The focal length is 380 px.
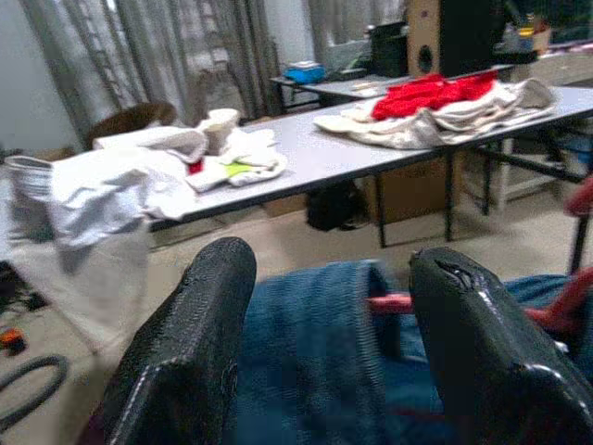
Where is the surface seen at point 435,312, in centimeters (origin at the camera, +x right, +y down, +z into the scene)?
(3.0, 2.0, 8.3)

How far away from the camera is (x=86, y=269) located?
0.61 meters

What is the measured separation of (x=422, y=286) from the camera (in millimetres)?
90

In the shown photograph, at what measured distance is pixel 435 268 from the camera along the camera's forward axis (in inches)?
3.30

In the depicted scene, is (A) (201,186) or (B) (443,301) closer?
(B) (443,301)

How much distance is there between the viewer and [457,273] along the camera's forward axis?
79 mm

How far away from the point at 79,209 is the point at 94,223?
33 millimetres

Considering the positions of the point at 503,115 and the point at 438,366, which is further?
the point at 503,115

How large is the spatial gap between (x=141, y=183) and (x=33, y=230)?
187 mm

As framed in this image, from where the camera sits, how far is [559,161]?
1.05 metres

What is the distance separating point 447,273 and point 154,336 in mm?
58

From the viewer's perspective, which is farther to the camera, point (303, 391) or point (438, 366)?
point (303, 391)

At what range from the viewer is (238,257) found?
0.298 ft

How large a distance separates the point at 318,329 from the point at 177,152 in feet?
2.37

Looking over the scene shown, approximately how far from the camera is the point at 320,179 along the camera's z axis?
28.19 inches

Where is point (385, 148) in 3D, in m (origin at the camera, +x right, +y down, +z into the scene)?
(0.190, -0.164, 0.824)

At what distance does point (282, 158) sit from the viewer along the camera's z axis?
790 millimetres

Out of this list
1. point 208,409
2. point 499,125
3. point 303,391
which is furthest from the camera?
point 499,125

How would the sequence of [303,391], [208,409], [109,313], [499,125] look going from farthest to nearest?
[499,125] → [109,313] → [303,391] → [208,409]

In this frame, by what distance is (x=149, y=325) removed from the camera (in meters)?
0.07

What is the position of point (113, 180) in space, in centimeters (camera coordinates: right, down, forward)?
(-30.2, -7.0, 61.0)

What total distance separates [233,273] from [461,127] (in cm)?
86.6

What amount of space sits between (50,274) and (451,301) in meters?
0.69
